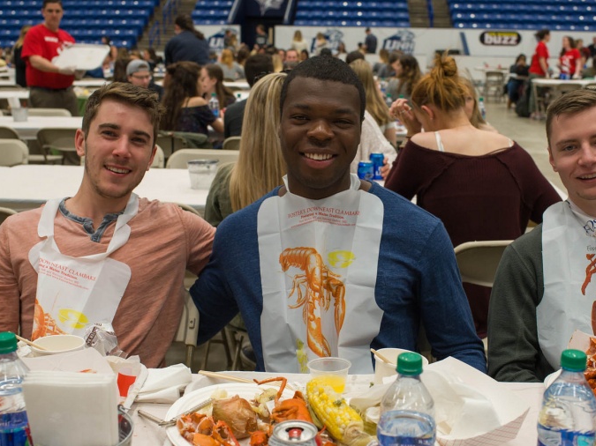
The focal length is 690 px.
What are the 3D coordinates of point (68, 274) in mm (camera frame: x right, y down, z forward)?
(-626, 141, 1900)

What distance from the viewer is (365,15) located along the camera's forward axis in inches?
797

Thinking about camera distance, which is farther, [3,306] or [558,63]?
[558,63]

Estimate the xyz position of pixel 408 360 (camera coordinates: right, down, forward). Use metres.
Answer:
(0.17, 0.21, 1.04)

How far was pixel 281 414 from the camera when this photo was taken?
4.29 ft

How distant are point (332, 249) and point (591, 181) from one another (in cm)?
73

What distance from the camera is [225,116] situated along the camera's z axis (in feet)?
17.4

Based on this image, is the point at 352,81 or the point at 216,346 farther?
the point at 216,346

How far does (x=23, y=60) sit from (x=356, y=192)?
643 cm

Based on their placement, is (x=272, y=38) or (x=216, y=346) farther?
(x=272, y=38)

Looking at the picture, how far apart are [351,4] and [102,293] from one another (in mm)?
20206

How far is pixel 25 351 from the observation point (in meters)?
1.43

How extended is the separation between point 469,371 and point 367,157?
306 cm

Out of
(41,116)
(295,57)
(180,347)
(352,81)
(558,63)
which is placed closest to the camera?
(352,81)

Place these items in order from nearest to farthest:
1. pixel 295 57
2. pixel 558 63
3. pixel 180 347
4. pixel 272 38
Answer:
pixel 180 347 < pixel 295 57 < pixel 558 63 < pixel 272 38

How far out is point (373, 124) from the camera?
447 centimetres

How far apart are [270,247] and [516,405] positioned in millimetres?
779

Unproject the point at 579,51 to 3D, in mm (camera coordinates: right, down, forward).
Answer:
(5768, -3518, 13950)

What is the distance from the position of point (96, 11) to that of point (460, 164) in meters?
20.3

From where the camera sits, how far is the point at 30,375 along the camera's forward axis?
100cm

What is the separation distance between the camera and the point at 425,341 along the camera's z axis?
7.42ft

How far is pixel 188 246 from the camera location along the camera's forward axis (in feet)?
6.72

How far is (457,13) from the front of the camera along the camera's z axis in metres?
20.1
